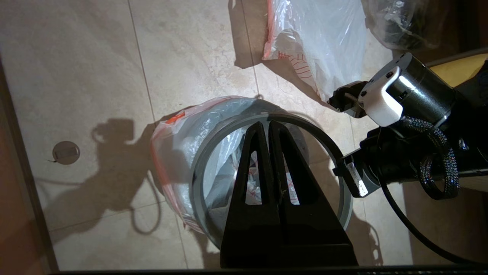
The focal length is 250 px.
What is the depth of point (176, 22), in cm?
69.0
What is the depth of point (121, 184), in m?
0.660
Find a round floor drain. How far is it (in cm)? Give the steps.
Position in the image: (66, 150)
Edges: (66, 141), (66, 164)
Size in the image = 164 - 141 = 23 px
Physical size ≈ 5.9 cm
Distance = focal length * physical size / size in the image = 250 * 5.9 / 23 = 64.1 cm
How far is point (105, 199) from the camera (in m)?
0.651
